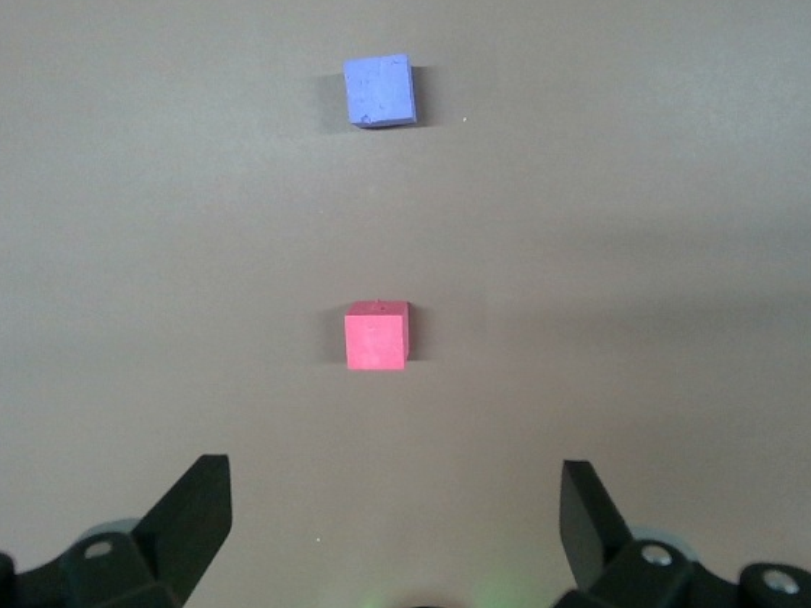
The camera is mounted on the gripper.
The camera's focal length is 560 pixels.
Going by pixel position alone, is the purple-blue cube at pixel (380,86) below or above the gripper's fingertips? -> above
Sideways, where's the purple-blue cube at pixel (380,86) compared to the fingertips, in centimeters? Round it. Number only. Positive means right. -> -4
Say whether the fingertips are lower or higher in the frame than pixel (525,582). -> higher
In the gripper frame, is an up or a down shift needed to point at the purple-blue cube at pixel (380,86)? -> up
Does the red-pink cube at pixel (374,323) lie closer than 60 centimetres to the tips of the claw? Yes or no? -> yes
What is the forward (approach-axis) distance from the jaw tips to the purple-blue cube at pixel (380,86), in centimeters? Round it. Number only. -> 39
